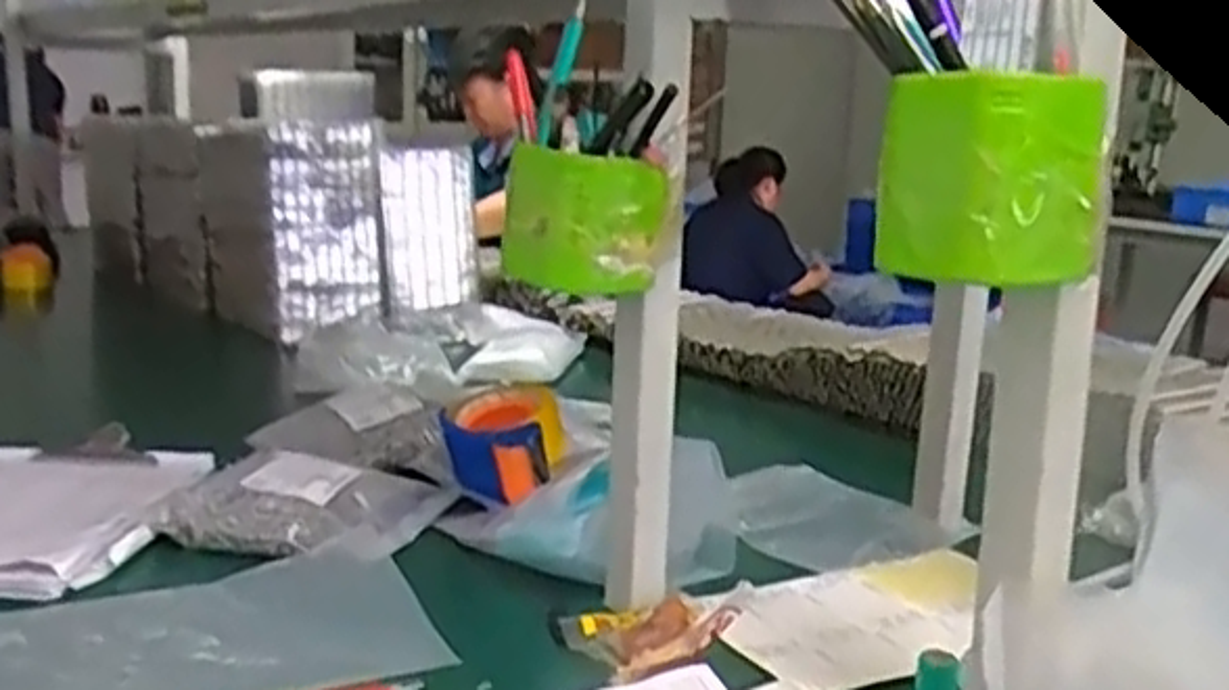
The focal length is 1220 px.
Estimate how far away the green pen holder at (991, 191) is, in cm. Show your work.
Edges: (878, 178), (1104, 178)
Physical size ~ 9.5 cm
Apparent size = 1104 - 878 = 226 px
Depth = focal length * physical size / apparent size = 1220 * 9.5 / 226 = 51.3 cm
